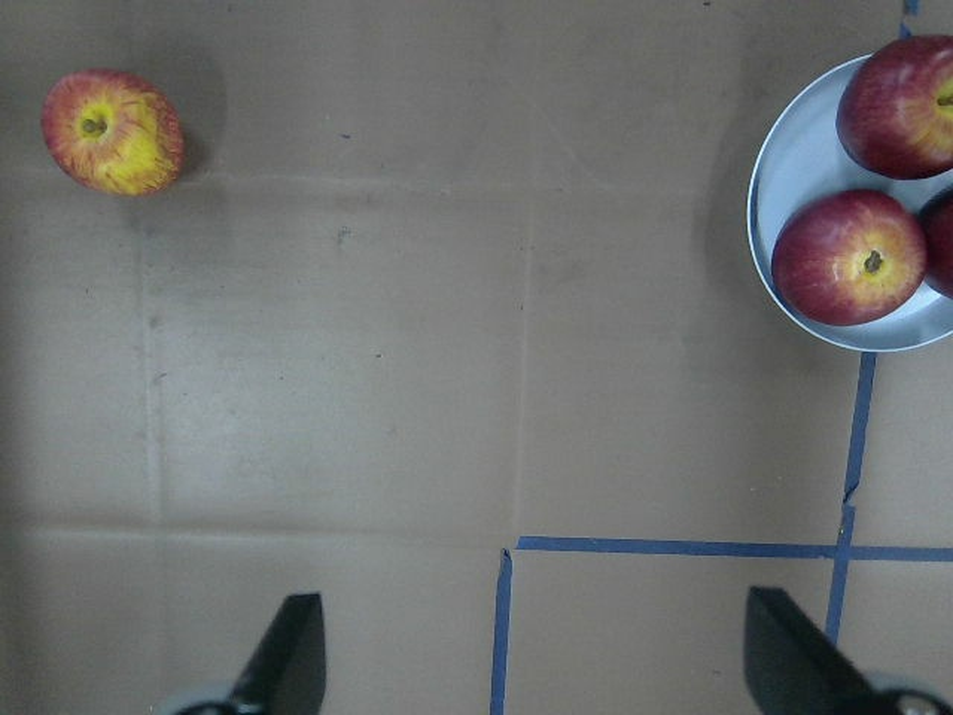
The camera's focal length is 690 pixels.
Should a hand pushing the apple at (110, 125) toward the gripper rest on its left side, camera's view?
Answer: yes
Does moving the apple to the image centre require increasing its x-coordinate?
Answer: yes
